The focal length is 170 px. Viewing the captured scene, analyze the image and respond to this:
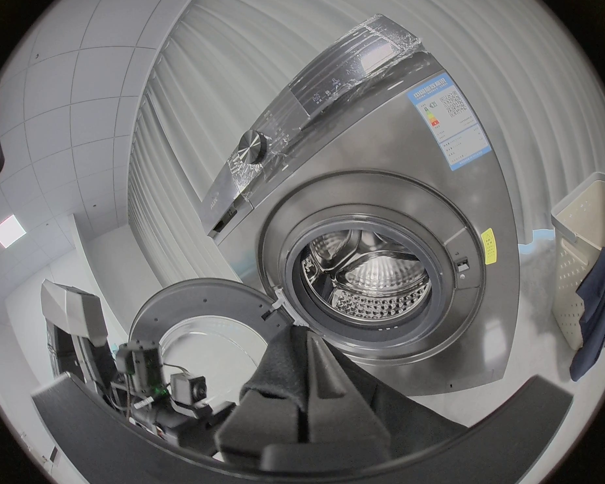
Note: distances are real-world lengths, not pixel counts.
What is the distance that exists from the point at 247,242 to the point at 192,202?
1.22 meters

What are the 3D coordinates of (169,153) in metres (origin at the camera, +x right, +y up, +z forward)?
(-1.213, 0.817, 1.193)

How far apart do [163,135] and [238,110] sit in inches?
41.38

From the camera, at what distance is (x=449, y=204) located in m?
0.18

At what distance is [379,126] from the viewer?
180mm

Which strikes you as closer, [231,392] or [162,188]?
[231,392]

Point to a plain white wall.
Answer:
(112,268)

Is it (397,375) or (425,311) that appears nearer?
(425,311)

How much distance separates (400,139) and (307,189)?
15.7cm

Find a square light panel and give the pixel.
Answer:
(8, 231)

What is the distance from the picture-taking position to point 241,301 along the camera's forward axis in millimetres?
371

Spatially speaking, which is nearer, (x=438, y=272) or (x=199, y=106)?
(x=438, y=272)

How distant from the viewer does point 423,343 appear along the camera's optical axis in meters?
0.29

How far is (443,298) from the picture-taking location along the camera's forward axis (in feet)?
0.76

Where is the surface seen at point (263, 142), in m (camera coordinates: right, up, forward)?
(-0.063, 0.164, 0.251)

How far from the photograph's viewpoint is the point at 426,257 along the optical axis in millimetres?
224

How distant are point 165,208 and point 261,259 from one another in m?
1.91

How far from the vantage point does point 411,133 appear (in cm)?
16.7

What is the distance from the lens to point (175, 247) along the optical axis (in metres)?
1.79
